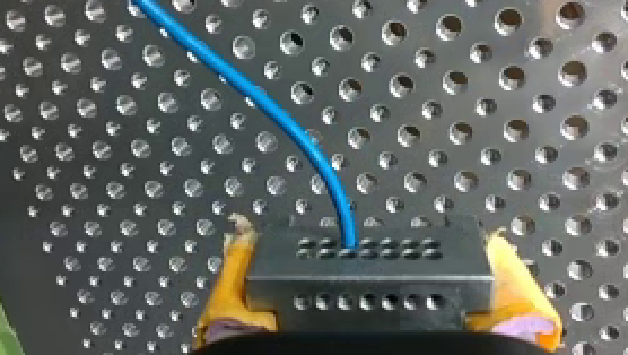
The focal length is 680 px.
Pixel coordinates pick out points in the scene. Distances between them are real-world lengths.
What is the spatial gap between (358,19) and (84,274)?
0.652ft

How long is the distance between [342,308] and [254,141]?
6.89 inches

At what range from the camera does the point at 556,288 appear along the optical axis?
270 millimetres

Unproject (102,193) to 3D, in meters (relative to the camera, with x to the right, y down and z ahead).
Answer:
(-0.097, 0.007, 0.322)

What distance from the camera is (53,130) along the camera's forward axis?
0.313 meters

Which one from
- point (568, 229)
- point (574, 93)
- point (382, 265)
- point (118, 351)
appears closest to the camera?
point (382, 265)

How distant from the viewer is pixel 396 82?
25.3cm

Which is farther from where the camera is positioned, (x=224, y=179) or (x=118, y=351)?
(x=118, y=351)

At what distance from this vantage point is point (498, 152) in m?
0.250

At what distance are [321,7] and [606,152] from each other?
4.53 inches

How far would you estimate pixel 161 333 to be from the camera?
0.354 m

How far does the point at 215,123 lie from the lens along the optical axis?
0.931 feet

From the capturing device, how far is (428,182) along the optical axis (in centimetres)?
26.5

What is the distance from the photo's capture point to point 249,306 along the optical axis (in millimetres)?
116

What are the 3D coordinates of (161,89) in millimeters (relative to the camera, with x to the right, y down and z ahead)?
(-63, -36, 285)

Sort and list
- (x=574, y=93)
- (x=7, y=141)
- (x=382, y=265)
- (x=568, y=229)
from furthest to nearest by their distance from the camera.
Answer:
(x=7, y=141), (x=568, y=229), (x=574, y=93), (x=382, y=265)

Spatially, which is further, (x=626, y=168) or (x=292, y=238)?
(x=626, y=168)

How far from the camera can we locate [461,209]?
265mm

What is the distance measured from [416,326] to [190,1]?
0.637 feet

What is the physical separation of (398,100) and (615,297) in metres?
0.115

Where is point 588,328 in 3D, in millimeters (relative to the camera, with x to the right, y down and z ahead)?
(111, 61, 271)

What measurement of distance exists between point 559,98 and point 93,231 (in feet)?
0.737

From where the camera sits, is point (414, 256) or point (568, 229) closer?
point (414, 256)
